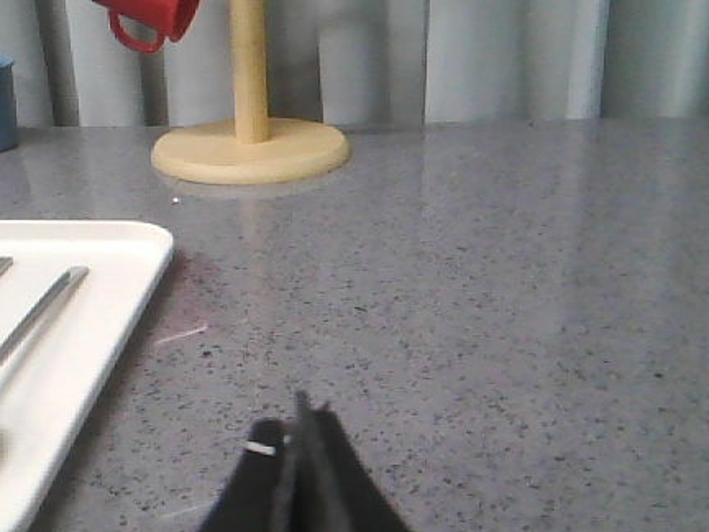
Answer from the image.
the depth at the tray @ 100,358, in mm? 304 millimetres
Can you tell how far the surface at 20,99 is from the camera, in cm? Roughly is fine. 69 centimetres
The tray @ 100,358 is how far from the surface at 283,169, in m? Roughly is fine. 0.28 metres
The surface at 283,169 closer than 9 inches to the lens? nope
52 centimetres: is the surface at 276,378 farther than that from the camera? nope
